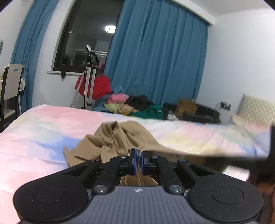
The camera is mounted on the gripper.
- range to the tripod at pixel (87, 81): 1.08m
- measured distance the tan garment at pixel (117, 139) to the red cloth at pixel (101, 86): 1.13m
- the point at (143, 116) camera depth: 1.38m
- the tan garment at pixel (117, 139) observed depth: 0.35m
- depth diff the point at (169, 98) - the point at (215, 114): 0.37m
